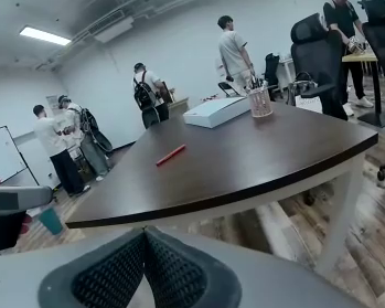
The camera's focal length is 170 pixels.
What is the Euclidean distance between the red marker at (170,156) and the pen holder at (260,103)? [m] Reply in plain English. 0.40 m
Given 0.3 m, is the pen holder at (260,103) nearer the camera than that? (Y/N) N
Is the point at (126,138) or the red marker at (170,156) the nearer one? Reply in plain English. Pretty sure it's the red marker at (170,156).
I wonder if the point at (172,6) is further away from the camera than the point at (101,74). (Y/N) N
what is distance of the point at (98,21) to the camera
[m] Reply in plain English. 2.44 m, roughly.
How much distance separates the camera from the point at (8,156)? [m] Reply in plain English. 1.75 m.
